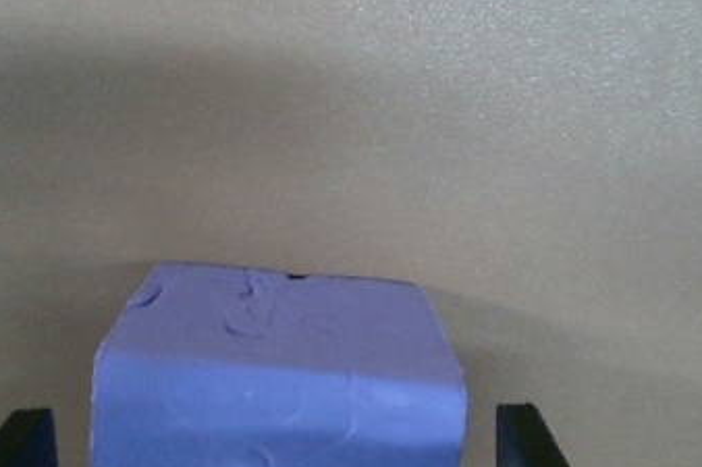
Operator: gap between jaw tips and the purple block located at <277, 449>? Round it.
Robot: 4 centimeters, roughly.
